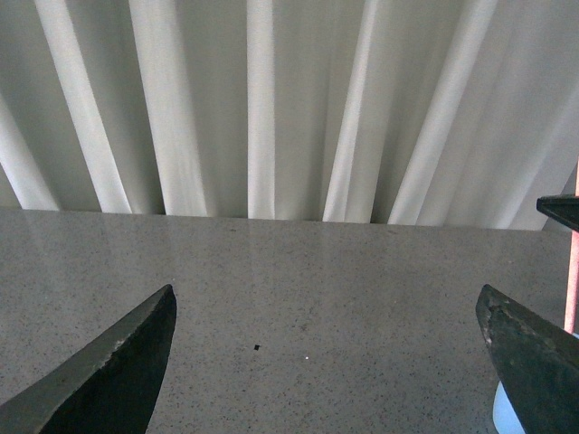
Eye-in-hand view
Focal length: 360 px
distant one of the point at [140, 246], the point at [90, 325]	The point at [140, 246].
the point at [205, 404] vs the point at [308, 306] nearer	The point at [205, 404].
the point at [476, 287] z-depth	51 cm.
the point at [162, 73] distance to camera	51 cm.
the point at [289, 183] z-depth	62 cm.
